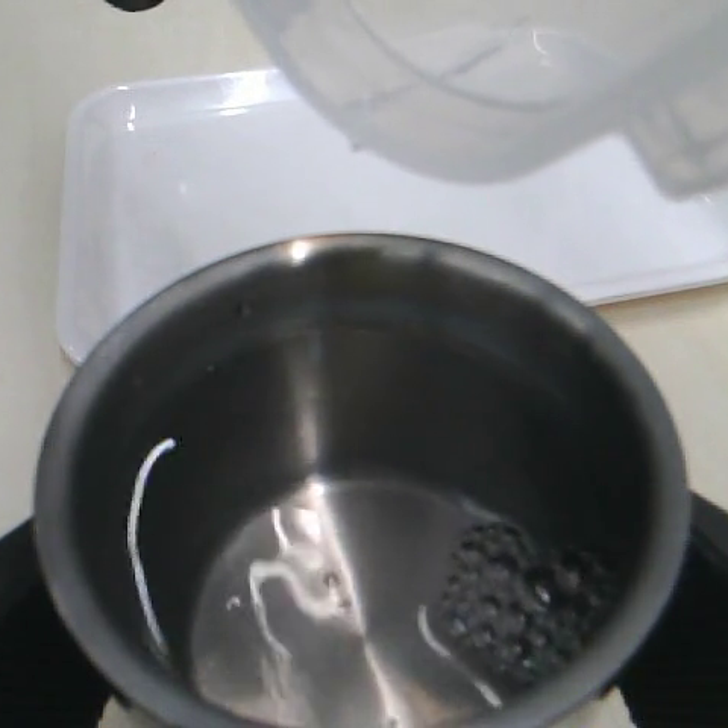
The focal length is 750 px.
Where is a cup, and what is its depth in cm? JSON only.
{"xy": [72, 457], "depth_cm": 8.6}
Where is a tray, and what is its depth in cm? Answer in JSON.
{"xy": [193, 169], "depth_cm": 32.7}
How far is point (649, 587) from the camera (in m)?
0.075
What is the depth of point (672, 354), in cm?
25.0
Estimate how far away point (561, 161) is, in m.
0.333
